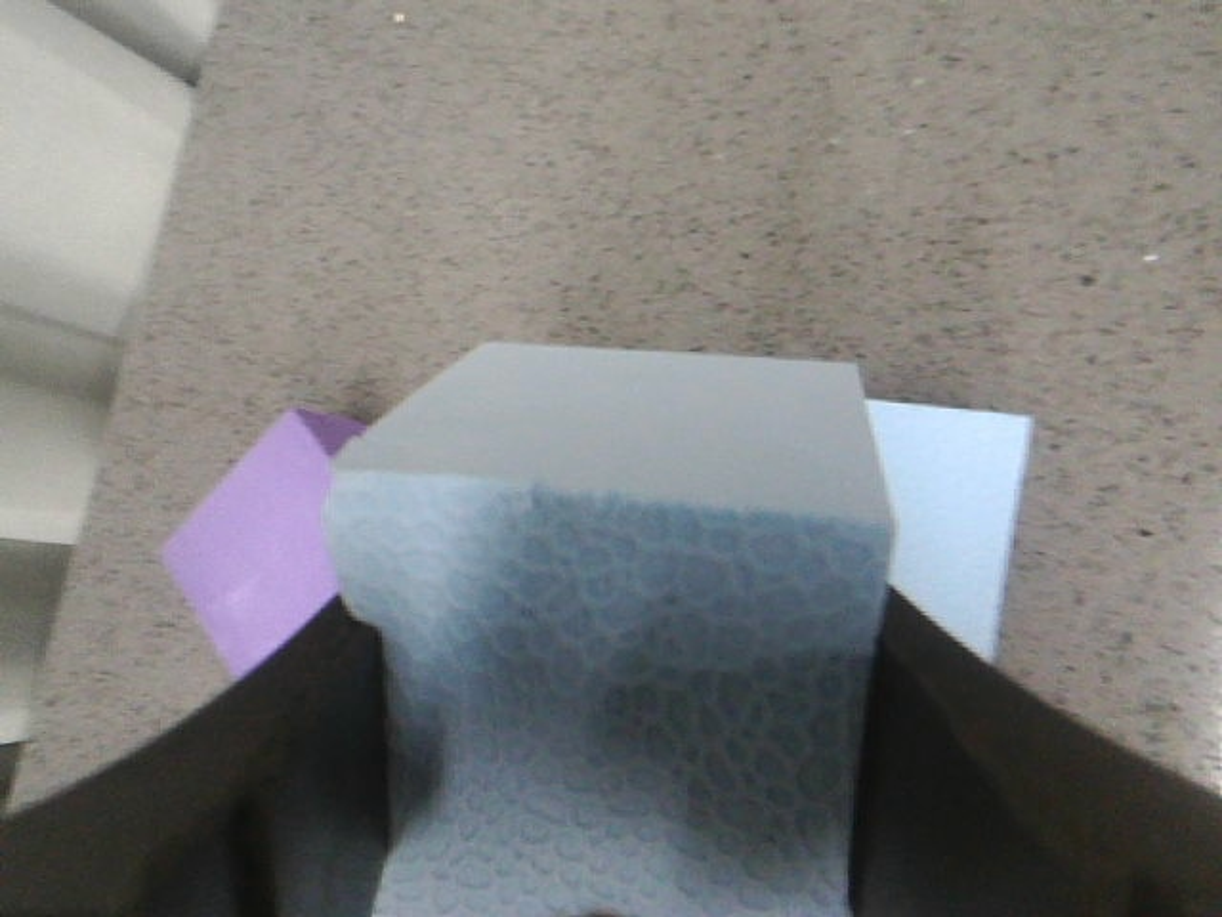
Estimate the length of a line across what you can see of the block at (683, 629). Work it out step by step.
Actual size ≈ 5.0 cm
Edge pixels: (380, 629), (875, 629)
Apparent size = 875 - 380 = 495 px
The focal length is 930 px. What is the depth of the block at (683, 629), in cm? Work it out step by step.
Distance = focal length × actual size / apparent size = 930 × 5.0 / 495 = 9.4 cm
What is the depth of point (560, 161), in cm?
31.7
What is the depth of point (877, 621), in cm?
9.0
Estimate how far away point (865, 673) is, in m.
0.092
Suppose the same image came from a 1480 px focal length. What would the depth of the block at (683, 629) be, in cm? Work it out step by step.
Distance = focal length × actual size / apparent size = 1480 × 5.0 / 495 = 14.9 cm
